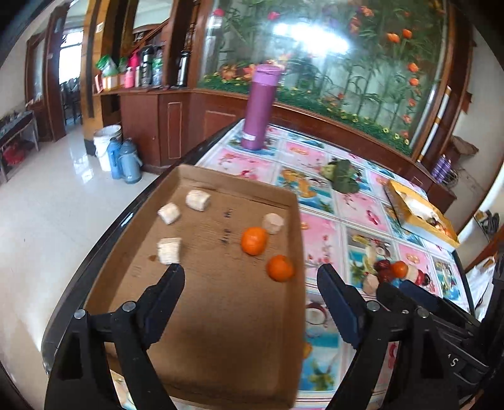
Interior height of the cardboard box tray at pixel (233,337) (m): 0.029
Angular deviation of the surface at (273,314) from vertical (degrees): 89
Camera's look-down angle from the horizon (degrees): 40
